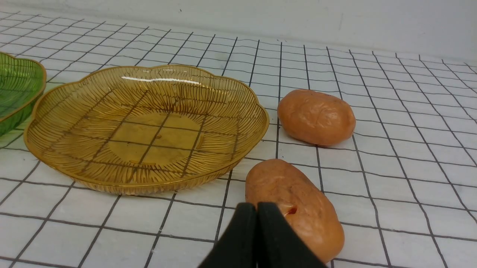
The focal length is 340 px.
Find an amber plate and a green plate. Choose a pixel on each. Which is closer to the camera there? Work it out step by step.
Amber plate: pixel (144, 130), depth ≈ 40.3 cm
Green plate: pixel (22, 71), depth ≈ 44.6 cm
Comparison: 40.3 < 44.6
Closer: amber plate
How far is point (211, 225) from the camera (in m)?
0.297
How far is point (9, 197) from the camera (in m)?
0.302
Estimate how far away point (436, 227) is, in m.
0.322
